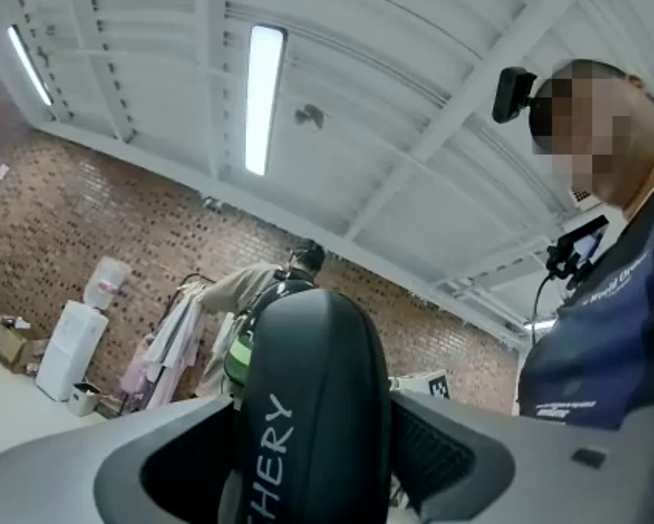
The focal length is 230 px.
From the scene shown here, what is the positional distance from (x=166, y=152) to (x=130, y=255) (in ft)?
4.970

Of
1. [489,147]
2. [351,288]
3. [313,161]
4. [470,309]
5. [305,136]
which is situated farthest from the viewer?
[470,309]

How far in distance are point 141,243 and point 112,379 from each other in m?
1.422

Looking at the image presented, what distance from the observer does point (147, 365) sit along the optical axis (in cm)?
126.7

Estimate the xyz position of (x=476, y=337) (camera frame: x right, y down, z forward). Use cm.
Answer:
(235.4, 114.9, 321.6)

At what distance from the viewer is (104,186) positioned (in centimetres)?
208.1

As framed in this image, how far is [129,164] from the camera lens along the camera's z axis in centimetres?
229.1

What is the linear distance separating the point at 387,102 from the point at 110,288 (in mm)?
2830

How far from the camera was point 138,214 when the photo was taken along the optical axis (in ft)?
7.004

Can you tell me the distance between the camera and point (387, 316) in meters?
2.765

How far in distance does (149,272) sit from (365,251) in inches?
99.05

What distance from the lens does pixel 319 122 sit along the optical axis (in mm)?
1472

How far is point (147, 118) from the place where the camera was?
2208mm

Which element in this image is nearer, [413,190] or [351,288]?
[413,190]

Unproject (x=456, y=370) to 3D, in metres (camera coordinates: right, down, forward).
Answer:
(1.833, 1.482, 2.853)

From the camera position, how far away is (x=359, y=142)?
6.450 ft

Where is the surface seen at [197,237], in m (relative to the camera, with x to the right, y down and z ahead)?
(-1.398, -0.282, 2.292)

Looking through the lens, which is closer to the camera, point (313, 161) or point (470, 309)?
point (313, 161)

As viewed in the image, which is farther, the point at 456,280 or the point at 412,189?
the point at 456,280

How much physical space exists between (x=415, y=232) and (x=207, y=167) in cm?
268.2

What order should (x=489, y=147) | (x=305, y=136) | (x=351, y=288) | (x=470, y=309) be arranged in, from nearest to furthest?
(x=489, y=147) < (x=305, y=136) < (x=351, y=288) < (x=470, y=309)

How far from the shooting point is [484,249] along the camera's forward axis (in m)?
2.487

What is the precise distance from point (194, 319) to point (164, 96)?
2424mm
